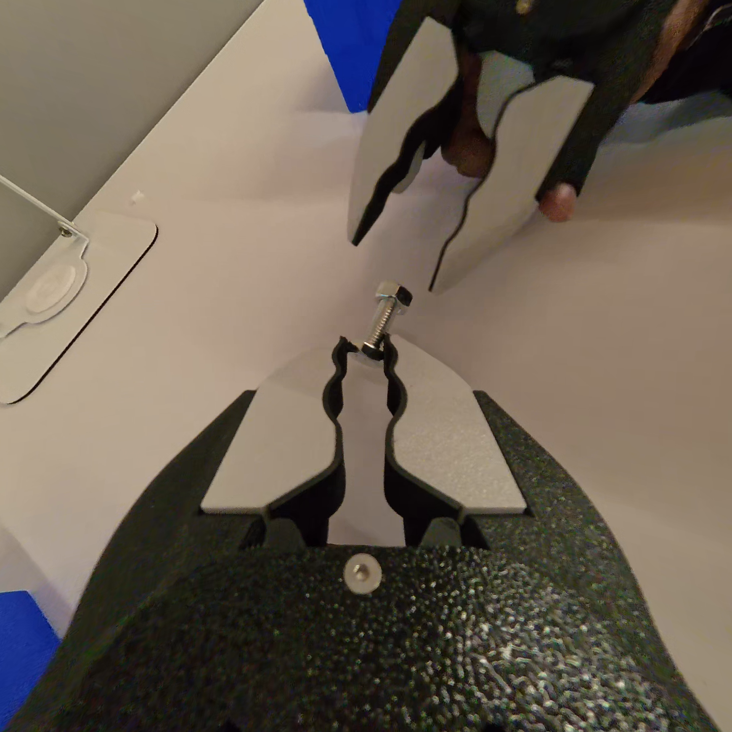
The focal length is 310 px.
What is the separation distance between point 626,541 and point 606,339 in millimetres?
93

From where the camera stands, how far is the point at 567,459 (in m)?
0.142

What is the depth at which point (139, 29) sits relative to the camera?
1.379ft

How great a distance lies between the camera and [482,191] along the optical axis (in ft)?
0.426

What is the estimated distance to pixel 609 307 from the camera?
165 mm

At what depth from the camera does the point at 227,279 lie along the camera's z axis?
0.880ft

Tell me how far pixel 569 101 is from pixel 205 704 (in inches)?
7.38

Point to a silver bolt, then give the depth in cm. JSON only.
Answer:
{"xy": [380, 325], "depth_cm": 13.5}

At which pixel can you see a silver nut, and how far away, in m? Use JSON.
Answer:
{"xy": [392, 295], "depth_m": 0.136}

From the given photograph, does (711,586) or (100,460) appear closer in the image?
(711,586)

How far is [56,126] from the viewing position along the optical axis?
0.379 m

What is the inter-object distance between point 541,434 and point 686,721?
11.9 cm

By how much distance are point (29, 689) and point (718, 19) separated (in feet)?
1.495

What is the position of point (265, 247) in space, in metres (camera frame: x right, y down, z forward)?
(-0.088, -0.105, 0.270)

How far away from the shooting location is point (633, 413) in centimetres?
14.2

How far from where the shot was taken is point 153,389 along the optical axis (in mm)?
238

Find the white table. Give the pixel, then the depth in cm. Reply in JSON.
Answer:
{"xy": [554, 396], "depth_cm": 15.5}

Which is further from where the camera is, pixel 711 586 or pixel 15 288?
pixel 15 288

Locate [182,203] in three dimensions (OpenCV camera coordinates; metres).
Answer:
(-0.206, -0.182, 0.344)
